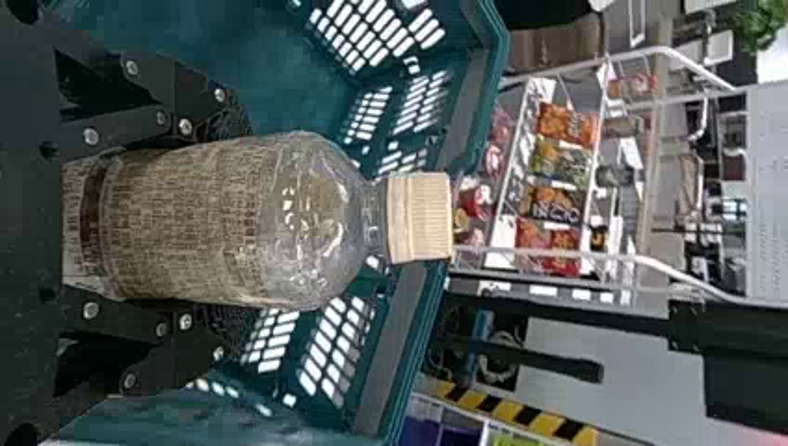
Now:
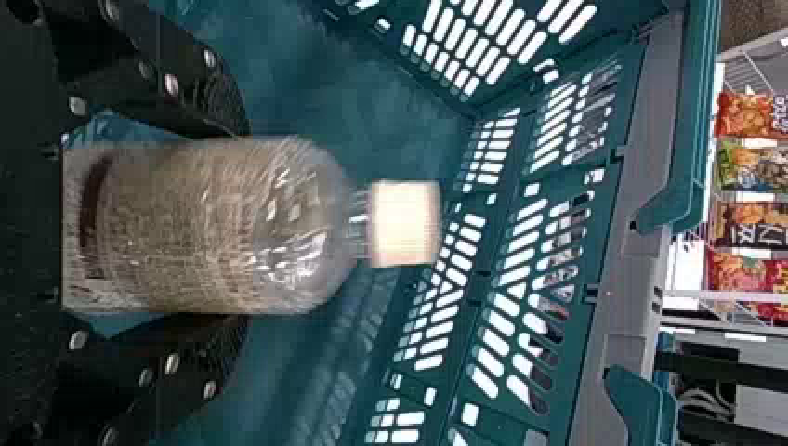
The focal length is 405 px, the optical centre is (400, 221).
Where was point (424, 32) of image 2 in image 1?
[327, 16]
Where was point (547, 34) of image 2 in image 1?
[414, 40]
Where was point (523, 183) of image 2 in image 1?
[387, 140]
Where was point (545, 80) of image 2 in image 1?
[410, 71]
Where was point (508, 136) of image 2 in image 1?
[381, 106]
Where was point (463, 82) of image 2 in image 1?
[352, 60]
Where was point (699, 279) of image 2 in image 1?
[511, 243]
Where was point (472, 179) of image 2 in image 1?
[352, 134]
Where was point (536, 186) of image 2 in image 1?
[395, 143]
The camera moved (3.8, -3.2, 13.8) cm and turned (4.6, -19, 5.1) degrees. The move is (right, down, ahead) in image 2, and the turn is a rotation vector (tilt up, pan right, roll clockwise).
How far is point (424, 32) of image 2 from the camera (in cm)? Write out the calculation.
Same point in image 1: (327, 16)
Lens distortion: small
Corrected for the turn = (327, 16) rotated by (-4.6, 19, -5.1) degrees = (447, 58)
Parallax in y = 58 - 32 = 26 px
Pixels from centre = 58 - 221 = -163 px
Depth = (focal length × move down - pixels from centre × move ahead) / parallax = (405 × (-3.2) - (-163) × 13.8) / 26 = (-1296 - (-2249.4)) / 26 = 953.4 / 26 = 36.7 cm
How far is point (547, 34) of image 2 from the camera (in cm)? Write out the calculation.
Same point in image 1: (414, 40)
Lens distortion: small
Corrected for the turn = (414, 40) rotated by (-4.6, 19, -5.1) degrees = (536, 61)
Parallax in y = 61 - 34 = 27 px
Pixels from centre = 61 - 221 = -160 px
Depth = (focal length × move down - pixels from centre × move ahead) / parallax = (405 × (-3.2) - (-160) × 13.8) / 27 = (-1296 - (-2208)) / 27 = 912 / 27 = 33.8 cm
